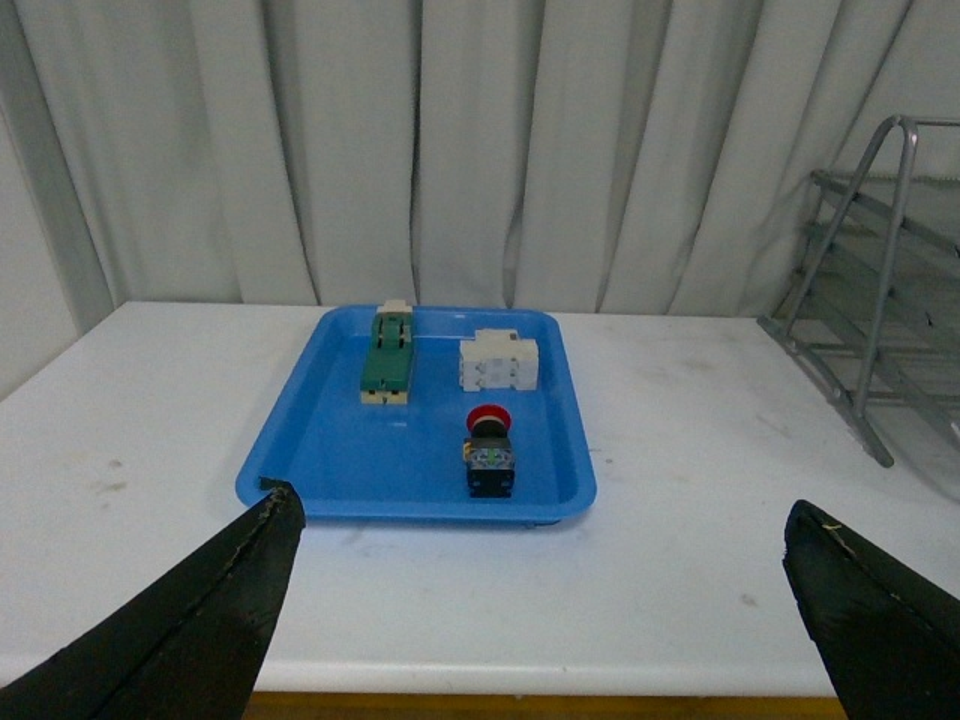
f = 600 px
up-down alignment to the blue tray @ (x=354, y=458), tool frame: 24.2 centimeters down
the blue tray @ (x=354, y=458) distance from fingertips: 41.2 centimeters
